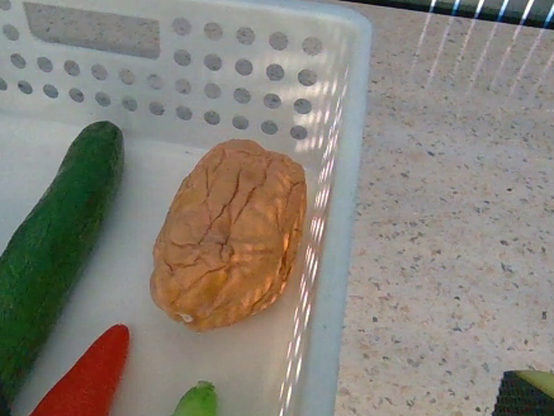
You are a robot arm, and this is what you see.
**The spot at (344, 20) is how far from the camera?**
21 centimetres

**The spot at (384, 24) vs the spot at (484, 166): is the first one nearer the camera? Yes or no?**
No

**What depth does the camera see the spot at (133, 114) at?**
26 centimetres

